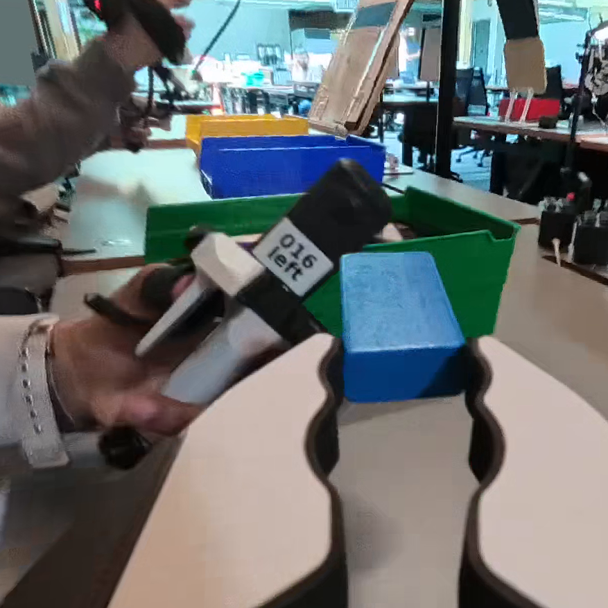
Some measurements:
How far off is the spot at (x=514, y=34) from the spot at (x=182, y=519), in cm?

307.8 cm

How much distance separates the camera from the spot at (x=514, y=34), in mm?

2673 mm

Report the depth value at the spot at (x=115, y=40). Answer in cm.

82.1 cm

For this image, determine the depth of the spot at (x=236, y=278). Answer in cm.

20.4 cm

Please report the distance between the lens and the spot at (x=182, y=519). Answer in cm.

8.0 cm

